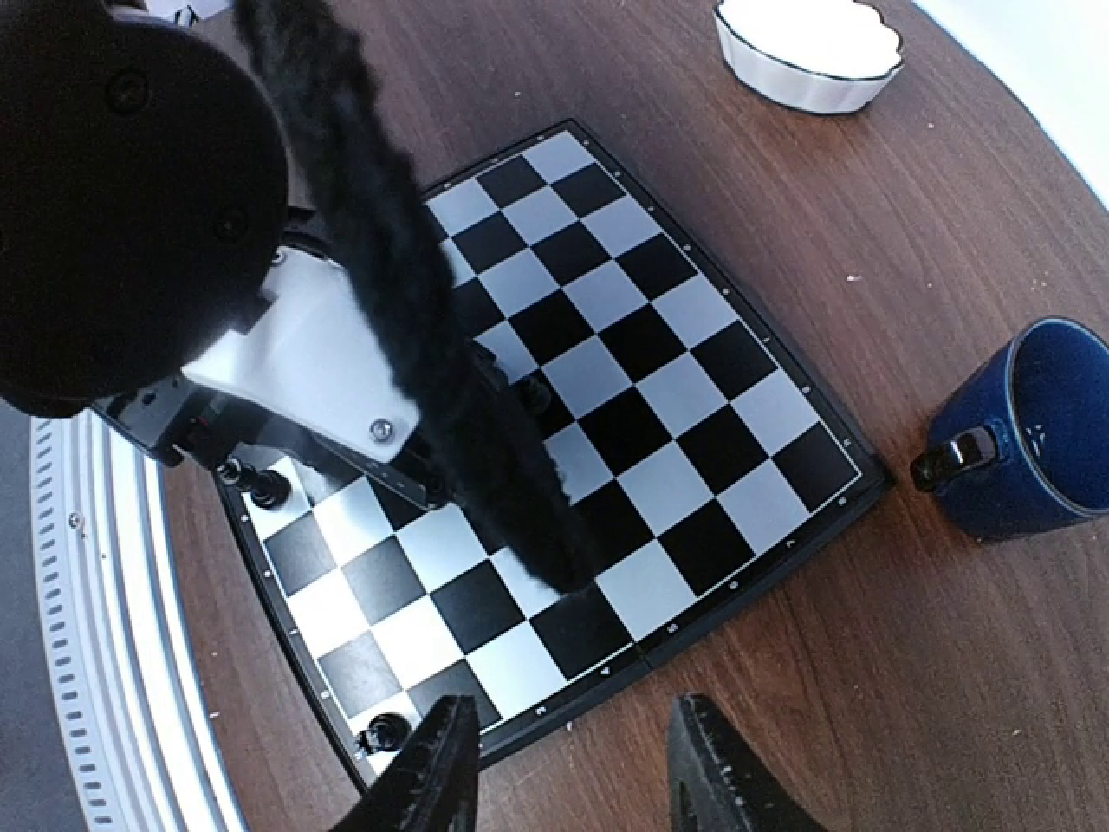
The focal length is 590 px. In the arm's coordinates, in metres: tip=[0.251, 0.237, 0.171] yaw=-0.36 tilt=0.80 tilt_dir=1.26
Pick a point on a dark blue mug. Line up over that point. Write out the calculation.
Dark blue mug: at (1014, 463)
Spot straight below the gripper: (591, 676)
Offset right in the picture ≈ 0.169 m
Offset up in the picture ≈ 0.062 m
Picture right, in the arm's axes = (cos(yaw), sin(yaw)) = (cos(-0.36), sin(-0.36)) = (0.936, -0.352)
Picture up, in the arm's axes = (-sin(yaw), cos(yaw)) = (0.352, 0.936)
Move = offset right × picture right + offset up × picture up = 0.169 × (0.936, -0.352) + 0.062 × (0.352, 0.936) = (0.180, -0.001) m
Target = tip + move = (0.251, 0.237) + (0.180, -0.001) = (0.431, 0.236) m
Length of the move = √(0.180² + (-0.001)²) = 0.180 m
Lined up to begin with (within 0.02 m)? 0.180 ≥ 0.02, so no
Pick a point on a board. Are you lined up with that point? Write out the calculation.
Board: at (711, 460)
Spot straight below the gripper: (591, 676)
Offset right in the picture ≈ 0.055 m
Offset up in the picture ≈ 0.091 m
Picture right, in the arm's axes = (cos(yaw), sin(yaw)) = (cos(-0.36), sin(-0.36)) = (0.936, -0.352)
Picture up, in the arm's axes = (-sin(yaw), cos(yaw)) = (0.352, 0.936)
Move = offset right × picture right + offset up × picture up = 0.055 × (0.936, -0.352) + 0.091 × (0.352, 0.936) = (0.084, 0.066) m
Target = tip + move = (0.251, 0.237) + (0.084, 0.066) = (0.335, 0.303) m
Length of the move = √(0.084² + 0.066²) = 0.107 m
Lined up (within 0.02 m)? 0.107 ≥ 0.02, so no
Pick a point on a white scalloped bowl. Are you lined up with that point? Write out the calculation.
White scalloped bowl: at (799, 87)
Spot straight below the gripper: (591, 676)
Offset right in the picture ≈ 0.148 m
Offset up in the picture ≈ 0.329 m
Picture right, in the arm's axes = (cos(yaw), sin(yaw)) = (cos(-0.36), sin(-0.36)) = (0.936, -0.352)
Picture up, in the arm's axes = (-sin(yaw), cos(yaw)) = (0.352, 0.936)
Move = offset right × picture right + offset up × picture up = 0.148 × (0.936, -0.352) + 0.329 × (0.352, 0.936) = (0.254, 0.256) m
Target = tip + move = (0.251, 0.237) + (0.254, 0.256) = (0.505, 0.493) m
Length of the move = √(0.254² + 0.256²) = 0.361 m
Lined up (within 0.02 m)? 0.361 ≥ 0.02, so no
